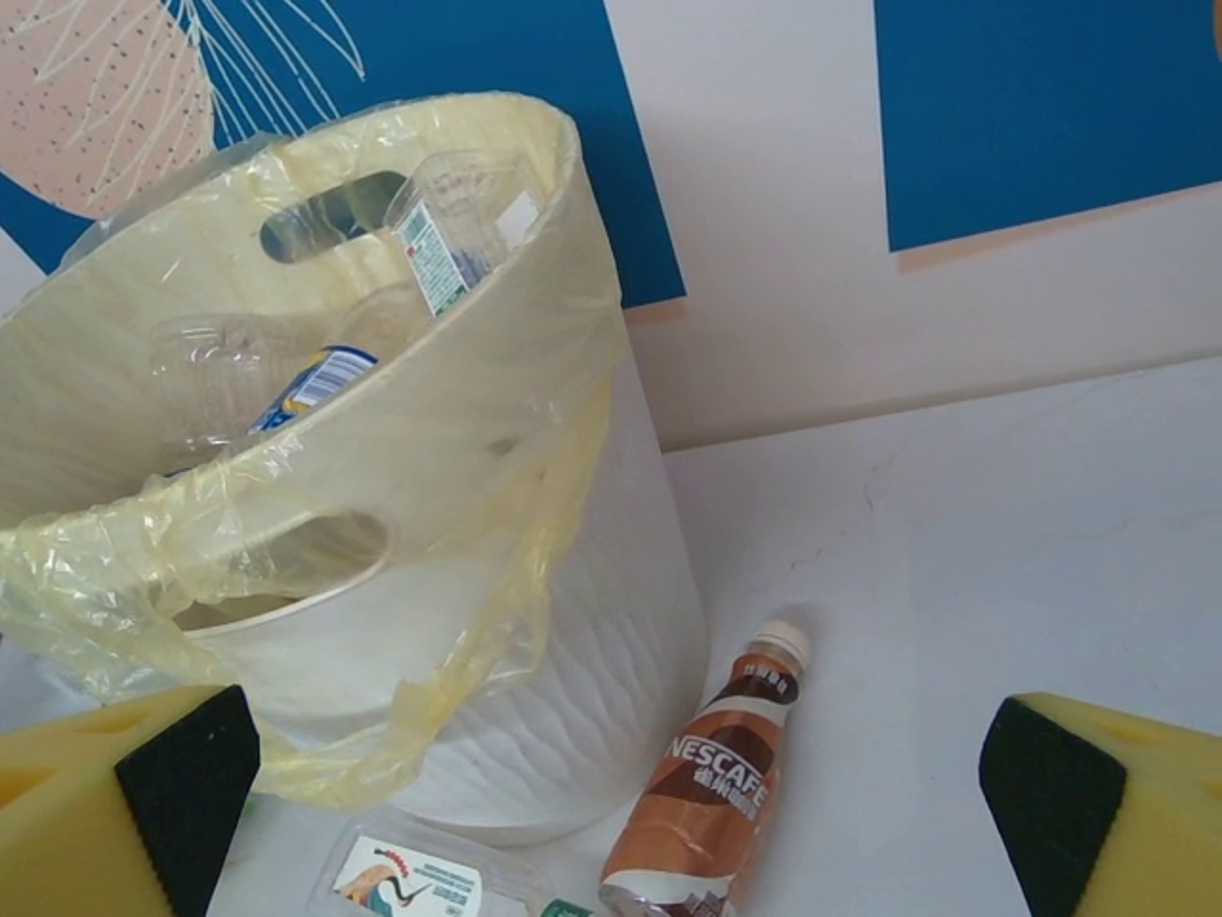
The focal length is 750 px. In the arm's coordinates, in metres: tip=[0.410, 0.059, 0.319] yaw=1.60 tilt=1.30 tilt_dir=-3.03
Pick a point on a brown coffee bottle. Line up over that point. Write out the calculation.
Brown coffee bottle: pixel (716, 791)
Where the gripper would land: below the image
Error right in the image: about -0.028 m
Error up in the image: about 0.096 m
Image right, in the arm's axes = (cos(yaw), sin(yaw)) = (cos(1.60), sin(1.60)) = (-0.029, 1.000)
Image up, in the arm's axes = (-sin(yaw), cos(yaw)) = (-1.000, -0.029)
Move = error right * image right + error up * image up = -0.028 * (-0.029, 1.000) + 0.096 * (-1.000, -0.029) = (-0.095, -0.031) m
Goal = tip + move = (0.410, 0.059) + (-0.095, -0.031) = (0.315, 0.028) m
Length of the move = sqrt((-0.095)^2 + (-0.031)^2) = 0.100 m
Lined up before the move (within 0.02 m)? 0.100 >= 0.02, so no
